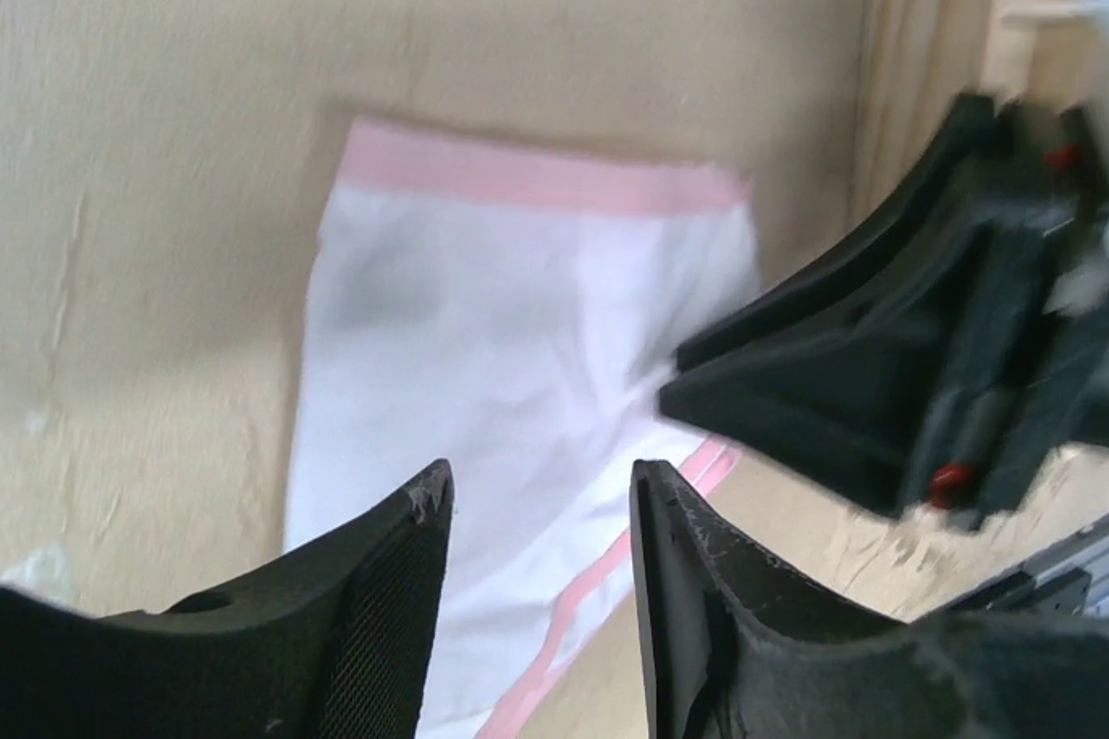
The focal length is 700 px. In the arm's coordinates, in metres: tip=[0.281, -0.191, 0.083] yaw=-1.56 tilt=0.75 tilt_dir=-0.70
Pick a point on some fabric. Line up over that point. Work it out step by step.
Fabric: at (522, 270)
Where the gripper would land: (435, 379)
Error right in the picture ≈ 0.029 m
Error up in the picture ≈ 0.031 m
Picture right, in the arm's axes = (cos(yaw), sin(yaw)) = (cos(-1.56), sin(-1.56)) = (0.011, -1.000)
Picture up, in the arm's axes = (-sin(yaw), cos(yaw)) = (1.000, 0.011)
Move = error right · picture right + error up · picture up = 0.029 · (0.011, -1.000) + 0.031 · (1.000, 0.011) = (0.031, -0.029) m
Goal = tip + move = (0.281, -0.191) + (0.031, -0.029) = (0.312, -0.220) m
Distance to move = √(0.031² + (-0.029)²) = 0.042 m
Already lined up (within 0.02 m)? 0.042 ≥ 0.02, so no
